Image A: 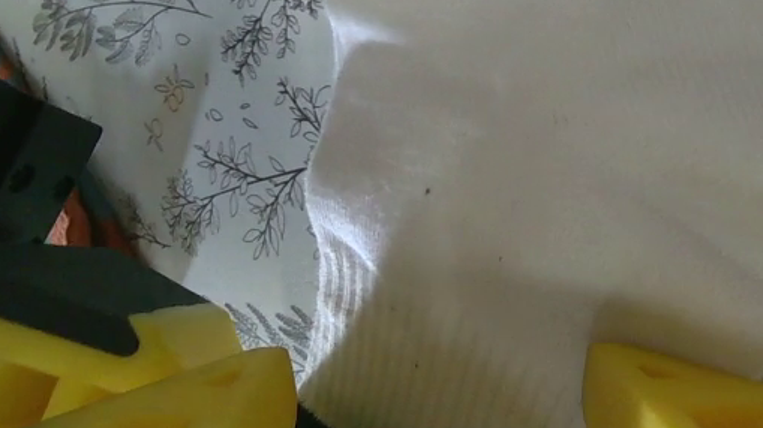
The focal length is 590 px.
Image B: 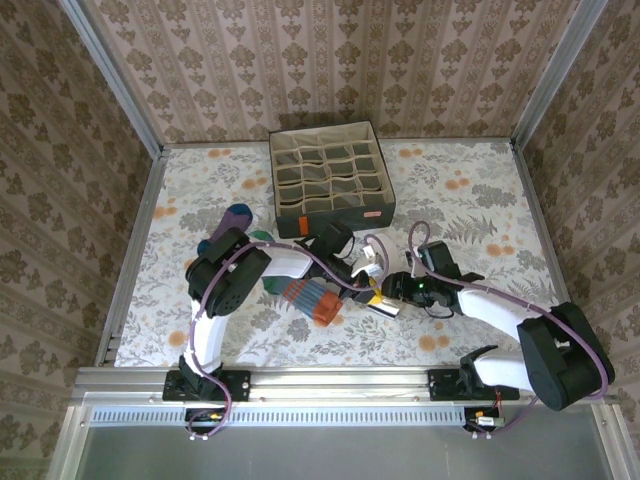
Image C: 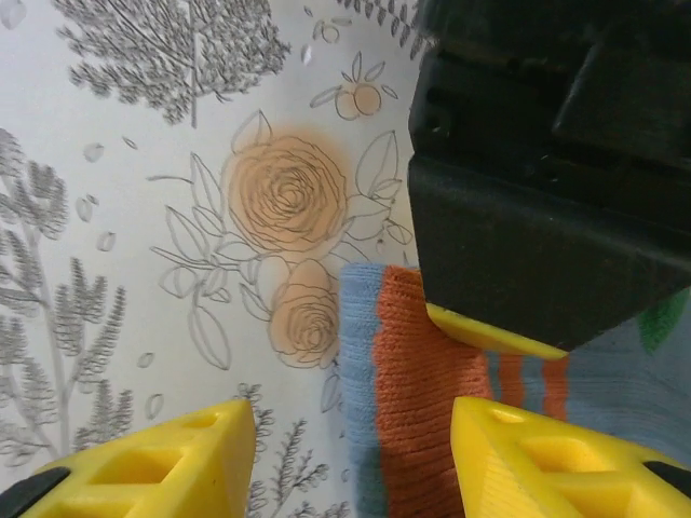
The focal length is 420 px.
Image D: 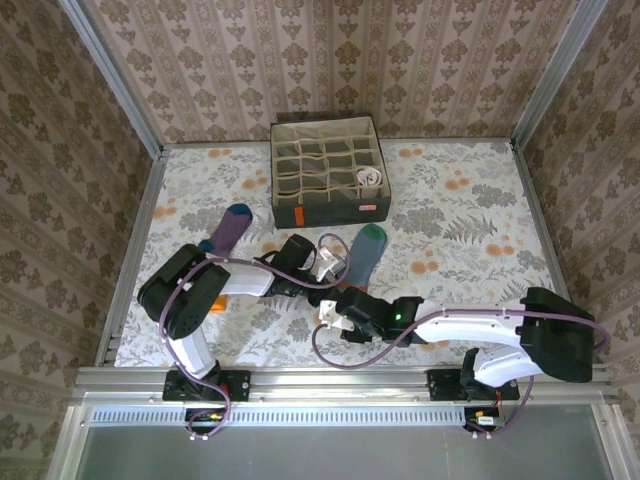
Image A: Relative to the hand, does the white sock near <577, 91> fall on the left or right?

right

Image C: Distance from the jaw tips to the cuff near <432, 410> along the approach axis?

2.6 centimetres

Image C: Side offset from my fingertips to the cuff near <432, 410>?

2.4 centimetres to the right

